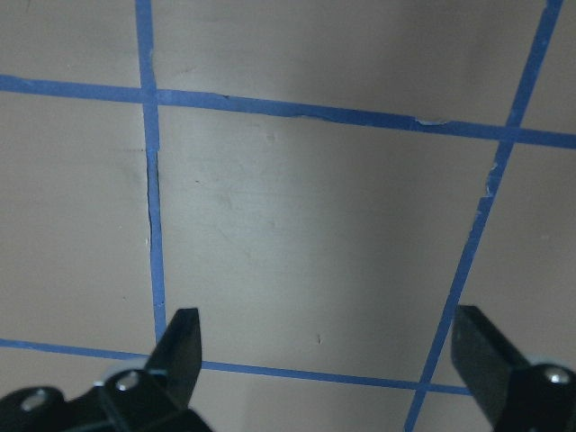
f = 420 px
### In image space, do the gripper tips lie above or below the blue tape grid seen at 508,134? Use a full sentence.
In the image, the gripper tips are below the blue tape grid seen at 508,134.

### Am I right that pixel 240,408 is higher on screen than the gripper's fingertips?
No.

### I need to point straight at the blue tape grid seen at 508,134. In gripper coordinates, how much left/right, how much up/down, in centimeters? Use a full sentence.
The alignment correction needed for the blue tape grid seen at 508,134 in the gripper's frame is 12.7 centimeters right and 6.5 centimeters up.

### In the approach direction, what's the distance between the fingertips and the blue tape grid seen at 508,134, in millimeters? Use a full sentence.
The forward offset of the blue tape grid seen at 508,134 from the gripper's fingertips along the tool axis is 139 millimeters.

